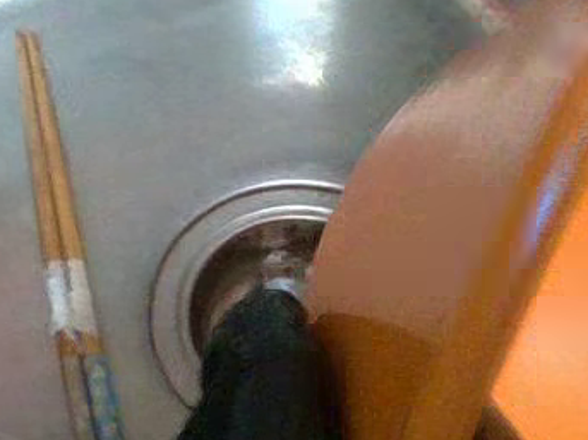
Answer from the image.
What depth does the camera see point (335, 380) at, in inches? 3.1 inches
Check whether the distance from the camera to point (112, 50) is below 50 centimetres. yes
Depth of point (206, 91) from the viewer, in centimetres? 28.2 centimetres
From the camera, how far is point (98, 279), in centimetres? 23.4 centimetres
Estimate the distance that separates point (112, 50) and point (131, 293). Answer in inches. 4.2 inches
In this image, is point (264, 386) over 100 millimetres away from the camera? no
